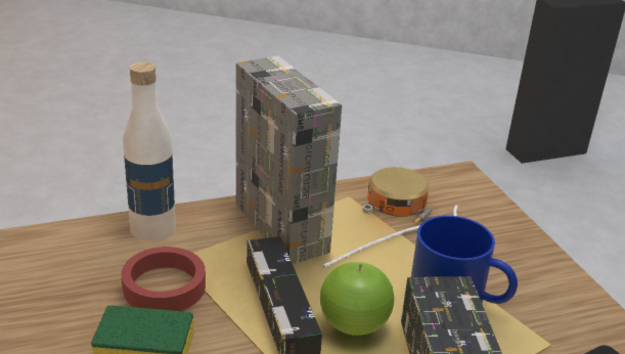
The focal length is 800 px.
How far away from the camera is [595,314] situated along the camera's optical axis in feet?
3.146

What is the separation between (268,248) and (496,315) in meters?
0.282

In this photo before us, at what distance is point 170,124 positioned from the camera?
9.259ft

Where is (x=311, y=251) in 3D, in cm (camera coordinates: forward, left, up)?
(101.1, 0.1, -9.4)

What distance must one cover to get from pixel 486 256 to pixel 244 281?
0.946 feet

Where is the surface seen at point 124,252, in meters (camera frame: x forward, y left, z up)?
(1.014, 0.240, -0.096)

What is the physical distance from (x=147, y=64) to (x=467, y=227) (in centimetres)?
42.8

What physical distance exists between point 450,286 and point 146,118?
407 mm

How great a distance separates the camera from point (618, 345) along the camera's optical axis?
3.000ft

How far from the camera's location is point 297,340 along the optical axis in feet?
2.760

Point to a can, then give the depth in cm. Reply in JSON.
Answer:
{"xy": [398, 191], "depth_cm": 110.8}

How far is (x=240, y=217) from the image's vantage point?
109.6 centimetres

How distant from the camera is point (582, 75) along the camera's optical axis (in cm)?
259.8

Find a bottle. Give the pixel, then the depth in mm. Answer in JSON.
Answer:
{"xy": [148, 161], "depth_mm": 977}

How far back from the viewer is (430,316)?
2.734ft

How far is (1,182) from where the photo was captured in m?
2.438
